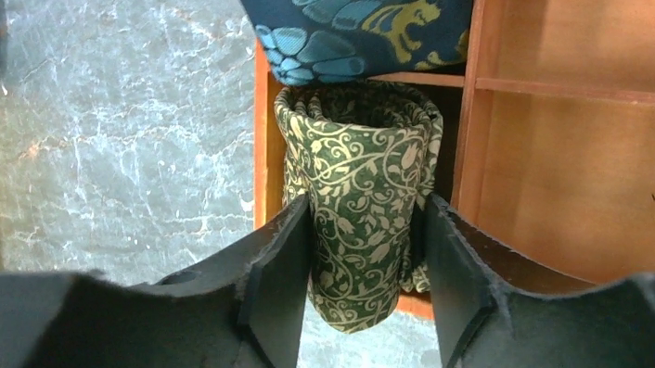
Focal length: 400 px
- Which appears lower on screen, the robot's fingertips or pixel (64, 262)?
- Pixel (64, 262).
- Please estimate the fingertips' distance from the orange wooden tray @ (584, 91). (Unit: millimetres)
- Approximately 80 millimetres.
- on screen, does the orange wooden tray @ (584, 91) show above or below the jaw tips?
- Above.
